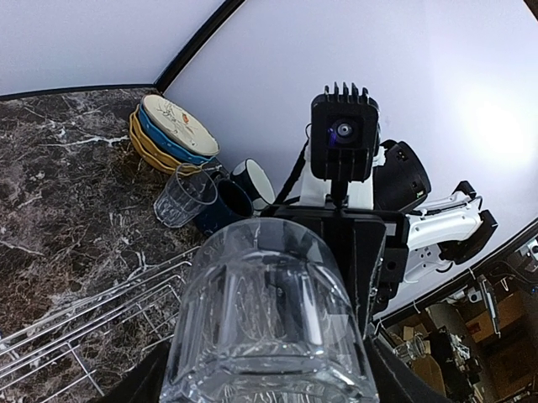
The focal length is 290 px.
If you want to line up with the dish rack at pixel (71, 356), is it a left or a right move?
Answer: Left.
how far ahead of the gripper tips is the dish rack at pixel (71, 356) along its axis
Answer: 3.4 inches.
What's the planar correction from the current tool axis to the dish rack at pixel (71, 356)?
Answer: Left 8.4 inches; down 6.5 inches.
